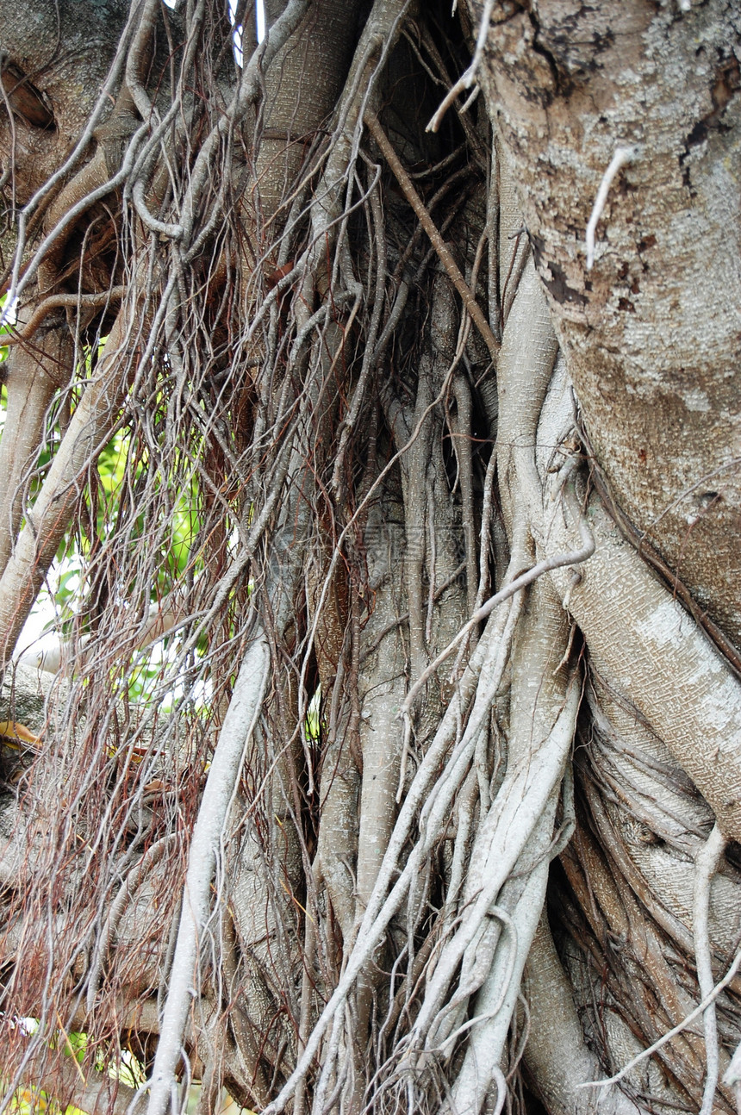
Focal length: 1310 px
The estimate for the length of the small twig at (x=432, y=233) is 1.1 feet.
The image puts the small twig at (x=432, y=233) at a depth of 5.4 feet.
